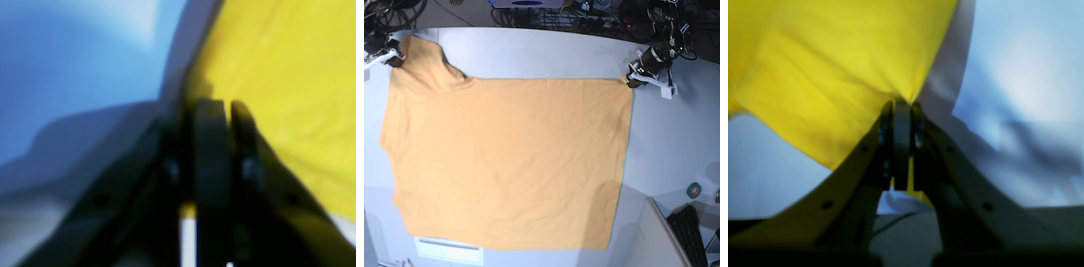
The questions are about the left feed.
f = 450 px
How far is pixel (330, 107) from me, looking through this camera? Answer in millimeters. 143
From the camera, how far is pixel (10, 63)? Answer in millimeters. 113
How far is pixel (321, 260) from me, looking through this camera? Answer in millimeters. 66
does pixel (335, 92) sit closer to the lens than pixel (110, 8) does No
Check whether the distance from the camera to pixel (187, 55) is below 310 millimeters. Yes
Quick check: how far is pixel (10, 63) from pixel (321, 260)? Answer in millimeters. 86
